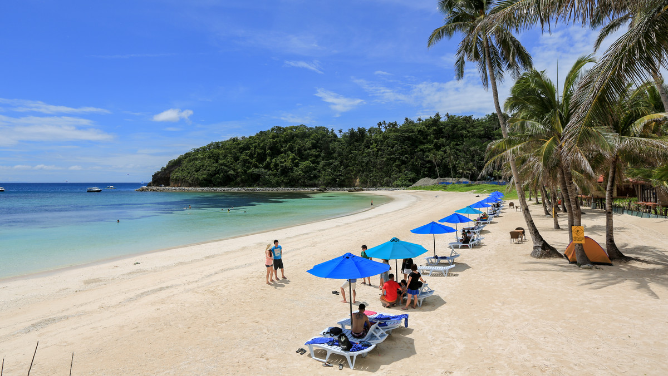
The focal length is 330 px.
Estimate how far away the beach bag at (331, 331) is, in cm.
590.2
